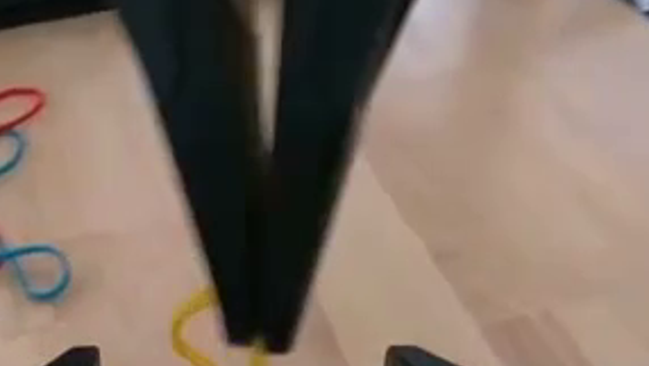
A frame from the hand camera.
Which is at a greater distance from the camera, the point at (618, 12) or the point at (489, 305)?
The point at (618, 12)
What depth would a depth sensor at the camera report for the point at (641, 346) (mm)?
~258 mm
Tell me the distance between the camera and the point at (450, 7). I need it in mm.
~439 mm
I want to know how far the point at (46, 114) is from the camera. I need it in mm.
~347 mm
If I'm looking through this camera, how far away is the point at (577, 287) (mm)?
~278 mm
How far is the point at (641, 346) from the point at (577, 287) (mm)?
~29 mm
